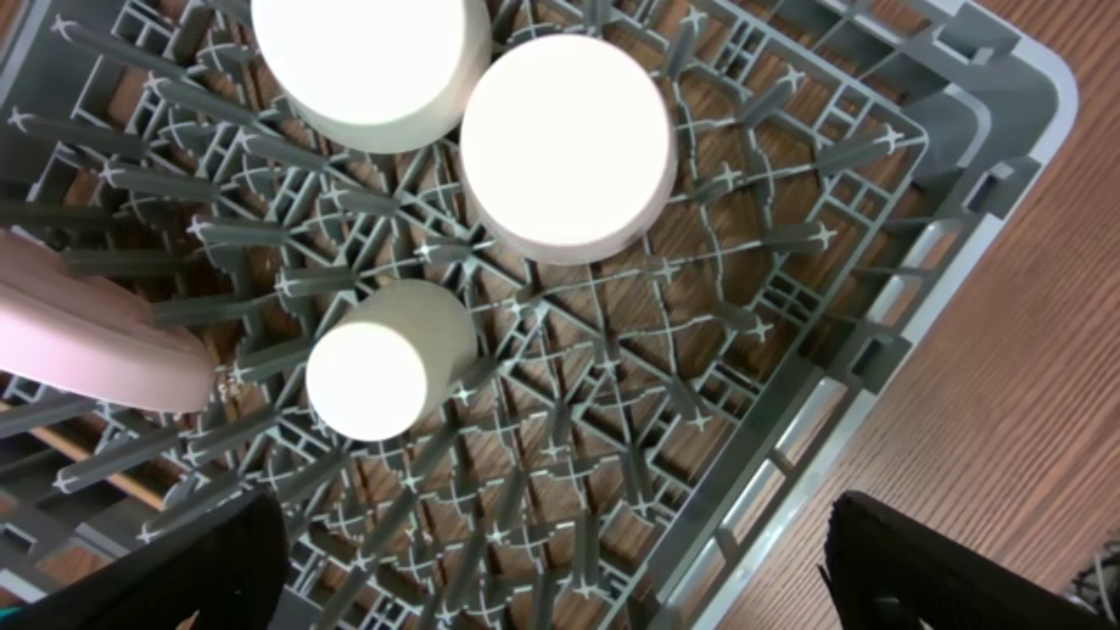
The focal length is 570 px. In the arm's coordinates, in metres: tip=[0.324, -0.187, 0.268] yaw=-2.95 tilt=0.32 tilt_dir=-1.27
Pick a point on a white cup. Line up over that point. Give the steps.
White cup: pixel (387, 361)
Going straight down, the gripper lands at: (571, 323)
Gap right in the image ≈ -0.083 m
Gap up in the image ≈ -0.005 m
Image right, in the arm's axes = (cos(yaw), sin(yaw)) = (cos(-2.95), sin(-2.95)) = (-0.982, -0.190)
Image up, in the arm's axes = (-sin(yaw), cos(yaw)) = (0.190, -0.982)
Move = gap right × image right + gap up × image up = -0.083 × (-0.982, -0.190) + (-0.005) × (0.190, -0.982) = (0.081, 0.021) m
New position = tip + move = (0.324, -0.187) + (0.081, 0.021) = (0.405, -0.166) m
Distance to move = √(0.081² + 0.021²) = 0.084 m
Lined up before the move (within 0.02 m)? 0.084 ≥ 0.02, so no
